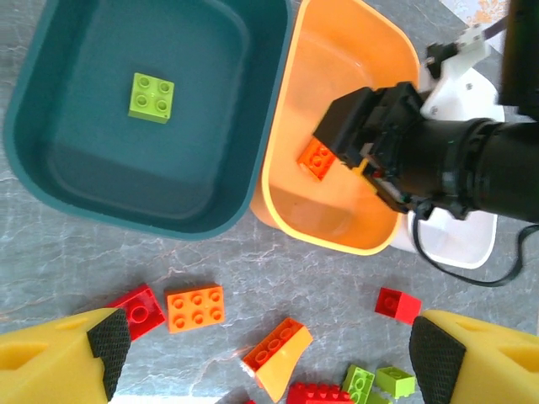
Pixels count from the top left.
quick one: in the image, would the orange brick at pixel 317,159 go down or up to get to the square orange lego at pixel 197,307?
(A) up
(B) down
B
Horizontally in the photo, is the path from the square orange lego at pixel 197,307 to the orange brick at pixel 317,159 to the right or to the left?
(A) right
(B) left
A
